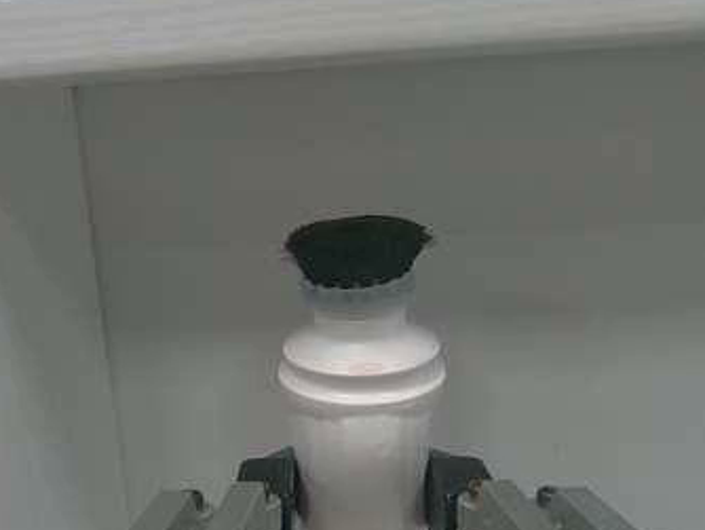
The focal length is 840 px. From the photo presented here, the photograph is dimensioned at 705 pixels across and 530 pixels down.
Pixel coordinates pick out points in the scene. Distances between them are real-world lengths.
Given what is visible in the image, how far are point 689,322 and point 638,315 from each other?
14 millimetres

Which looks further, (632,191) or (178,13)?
(632,191)

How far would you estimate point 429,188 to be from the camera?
229mm

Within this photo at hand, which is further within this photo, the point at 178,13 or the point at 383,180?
the point at 383,180

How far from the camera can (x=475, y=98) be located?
223 millimetres

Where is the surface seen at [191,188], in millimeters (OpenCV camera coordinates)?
(-45, -21, 230)

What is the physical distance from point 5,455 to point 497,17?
0.13 m

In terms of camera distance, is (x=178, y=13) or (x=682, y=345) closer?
(x=178, y=13)

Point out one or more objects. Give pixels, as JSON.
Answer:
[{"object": "white bottle", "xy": [361, 381]}]

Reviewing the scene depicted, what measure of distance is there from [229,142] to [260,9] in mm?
82

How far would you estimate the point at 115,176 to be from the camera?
23.0 cm

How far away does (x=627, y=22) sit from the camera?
149 mm

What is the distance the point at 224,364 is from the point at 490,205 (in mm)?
88

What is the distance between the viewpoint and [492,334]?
0.774 feet

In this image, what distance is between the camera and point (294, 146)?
0.746 feet

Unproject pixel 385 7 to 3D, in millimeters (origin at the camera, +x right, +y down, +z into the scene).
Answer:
(6, -46, 149)

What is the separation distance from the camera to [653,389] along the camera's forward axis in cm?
23.8

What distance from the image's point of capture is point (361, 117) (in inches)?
8.87
